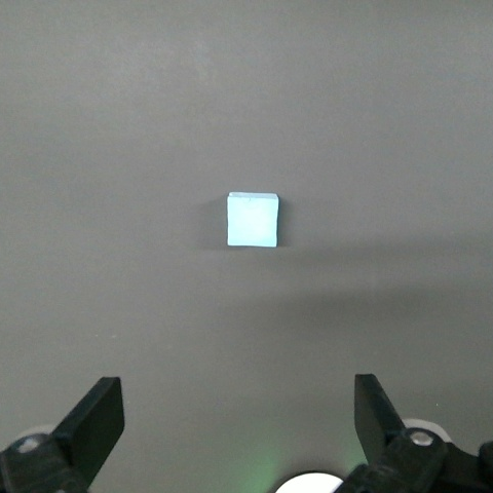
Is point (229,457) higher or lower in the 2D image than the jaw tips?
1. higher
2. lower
2
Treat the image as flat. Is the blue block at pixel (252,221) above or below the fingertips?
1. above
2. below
1
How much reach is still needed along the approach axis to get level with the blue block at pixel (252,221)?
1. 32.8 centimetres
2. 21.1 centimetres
1
